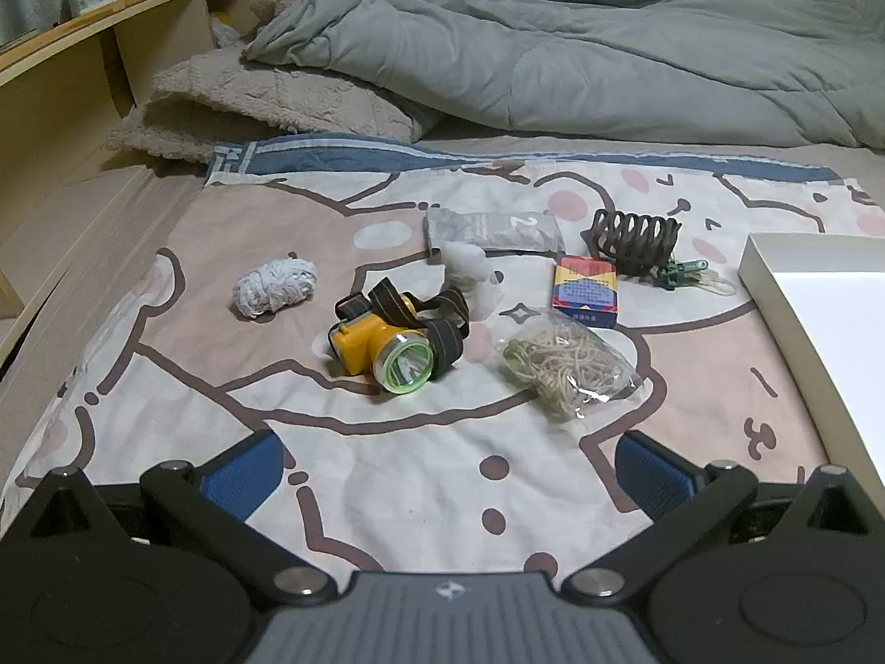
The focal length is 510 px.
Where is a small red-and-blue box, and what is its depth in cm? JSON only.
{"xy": [586, 285], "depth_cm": 45.6}
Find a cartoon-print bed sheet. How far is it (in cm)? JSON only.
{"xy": [455, 474], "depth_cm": 33.3}
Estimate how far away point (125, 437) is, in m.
0.333
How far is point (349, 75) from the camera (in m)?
0.674
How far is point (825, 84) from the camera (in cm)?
66.6
